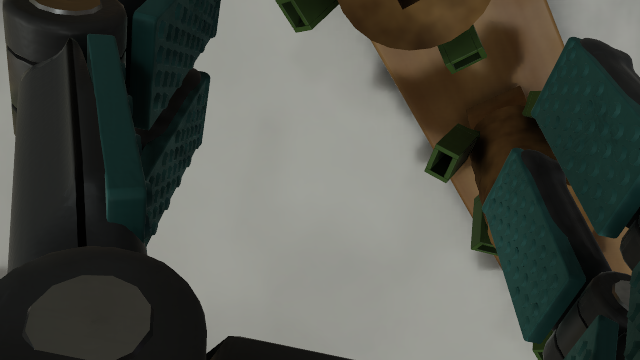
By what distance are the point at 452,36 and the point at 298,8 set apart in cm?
6.0

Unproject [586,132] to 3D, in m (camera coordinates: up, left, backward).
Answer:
(0.009, -0.051, -0.111)

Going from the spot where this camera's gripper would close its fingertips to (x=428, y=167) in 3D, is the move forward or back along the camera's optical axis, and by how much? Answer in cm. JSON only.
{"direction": "forward", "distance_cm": 12.6}

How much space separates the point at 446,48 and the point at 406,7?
4.5cm

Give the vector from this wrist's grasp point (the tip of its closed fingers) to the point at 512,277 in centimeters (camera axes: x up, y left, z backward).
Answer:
(-3.6, -3.2, 0.0)

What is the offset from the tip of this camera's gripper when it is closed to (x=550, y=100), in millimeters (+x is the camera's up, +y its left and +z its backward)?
(4, -41, -2)

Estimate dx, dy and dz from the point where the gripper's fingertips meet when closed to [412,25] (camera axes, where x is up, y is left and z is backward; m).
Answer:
(0.037, -0.019, -0.059)

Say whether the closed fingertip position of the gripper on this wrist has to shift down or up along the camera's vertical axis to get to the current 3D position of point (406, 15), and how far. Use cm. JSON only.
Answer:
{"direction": "up", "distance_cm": 4.0}

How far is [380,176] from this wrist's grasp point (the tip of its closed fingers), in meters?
0.215

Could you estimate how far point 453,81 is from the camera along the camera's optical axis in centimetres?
29.0

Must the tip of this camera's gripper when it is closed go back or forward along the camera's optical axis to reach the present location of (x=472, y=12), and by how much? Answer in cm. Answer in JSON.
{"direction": "forward", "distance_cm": 5.5}

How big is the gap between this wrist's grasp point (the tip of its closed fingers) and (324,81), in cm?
18.5

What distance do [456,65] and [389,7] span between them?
57mm

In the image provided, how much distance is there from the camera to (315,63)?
0.302 metres

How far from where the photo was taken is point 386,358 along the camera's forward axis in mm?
439

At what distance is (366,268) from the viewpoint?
0.386 metres

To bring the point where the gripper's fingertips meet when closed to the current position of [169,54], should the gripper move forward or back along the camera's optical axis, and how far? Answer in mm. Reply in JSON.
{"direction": "back", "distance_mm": 34}

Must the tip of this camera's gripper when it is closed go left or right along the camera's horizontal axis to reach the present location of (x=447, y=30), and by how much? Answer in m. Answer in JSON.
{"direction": "right", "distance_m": 0.030}

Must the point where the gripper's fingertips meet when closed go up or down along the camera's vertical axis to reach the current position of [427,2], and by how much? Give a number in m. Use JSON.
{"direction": "up", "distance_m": 0.043}

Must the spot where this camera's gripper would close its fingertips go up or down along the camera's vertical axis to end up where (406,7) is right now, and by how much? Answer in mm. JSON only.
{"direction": "up", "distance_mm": 42}
